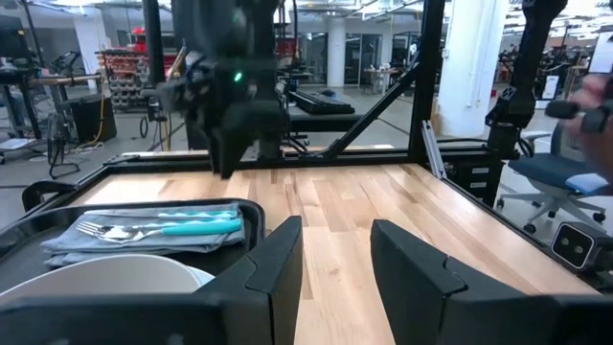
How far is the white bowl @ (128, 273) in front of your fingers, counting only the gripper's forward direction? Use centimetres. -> 13.5 centimetres
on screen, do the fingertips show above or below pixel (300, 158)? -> below
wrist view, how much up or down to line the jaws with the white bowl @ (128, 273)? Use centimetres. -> 12.4 centimetres down
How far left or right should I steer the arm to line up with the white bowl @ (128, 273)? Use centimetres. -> 17.4 centimetres left
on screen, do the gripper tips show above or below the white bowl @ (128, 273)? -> above
